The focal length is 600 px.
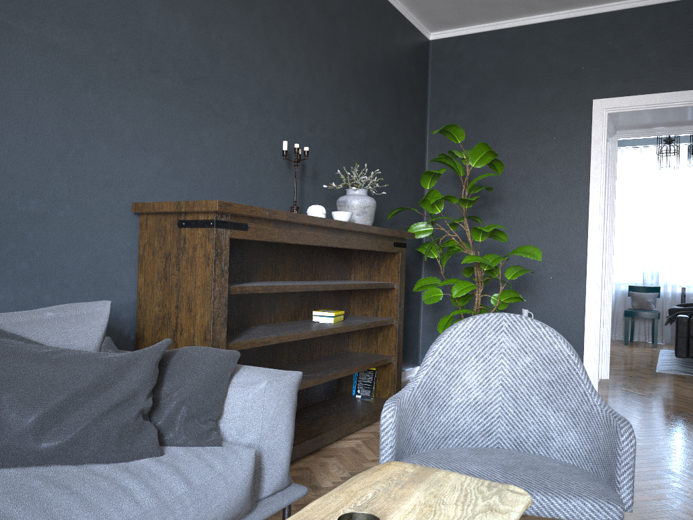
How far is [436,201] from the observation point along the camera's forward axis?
156 inches

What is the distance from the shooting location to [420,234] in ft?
13.6

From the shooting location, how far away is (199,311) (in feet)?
7.57

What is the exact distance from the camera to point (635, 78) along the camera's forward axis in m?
4.49

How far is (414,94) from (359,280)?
6.22 feet

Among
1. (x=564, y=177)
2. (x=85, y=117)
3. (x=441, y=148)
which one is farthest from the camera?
(x=441, y=148)

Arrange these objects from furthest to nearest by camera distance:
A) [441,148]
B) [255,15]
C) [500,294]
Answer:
[441,148] → [500,294] → [255,15]

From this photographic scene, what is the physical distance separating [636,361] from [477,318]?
5542 mm

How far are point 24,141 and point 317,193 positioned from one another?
1905 millimetres

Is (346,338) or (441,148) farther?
(441,148)

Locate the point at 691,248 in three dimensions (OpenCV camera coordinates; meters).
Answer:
(4.74, -0.29, 8.25)

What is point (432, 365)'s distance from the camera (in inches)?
70.8

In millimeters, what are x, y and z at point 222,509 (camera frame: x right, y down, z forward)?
(-318, 614, 1537)

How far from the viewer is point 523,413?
181 centimetres

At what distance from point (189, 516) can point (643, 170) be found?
342 inches

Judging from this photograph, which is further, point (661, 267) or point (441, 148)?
point (661, 267)

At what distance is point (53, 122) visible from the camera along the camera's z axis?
7.02 feet

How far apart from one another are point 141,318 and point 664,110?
166 inches

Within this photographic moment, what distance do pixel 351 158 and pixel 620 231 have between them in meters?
6.00

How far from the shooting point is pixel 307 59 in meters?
3.57

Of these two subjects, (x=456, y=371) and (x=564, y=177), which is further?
(x=564, y=177)

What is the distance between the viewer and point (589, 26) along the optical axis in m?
4.65

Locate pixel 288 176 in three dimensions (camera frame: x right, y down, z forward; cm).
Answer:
(-33, -53, 344)
